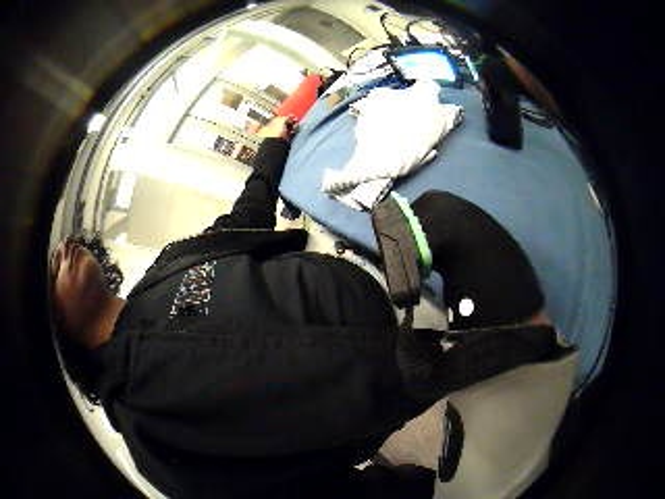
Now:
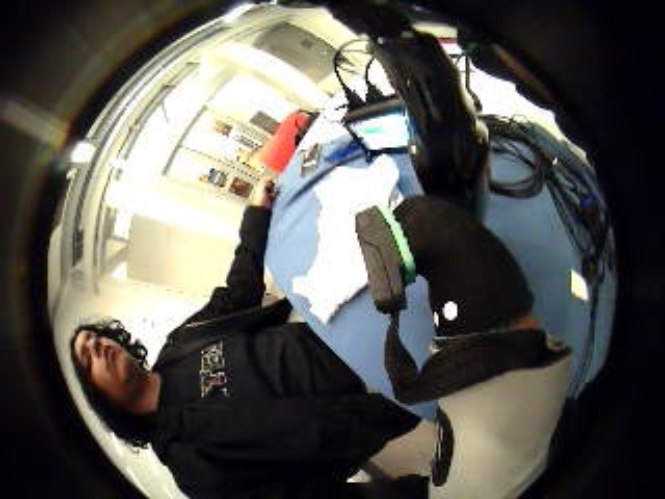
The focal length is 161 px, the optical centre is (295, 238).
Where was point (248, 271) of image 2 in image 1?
[259, 199]
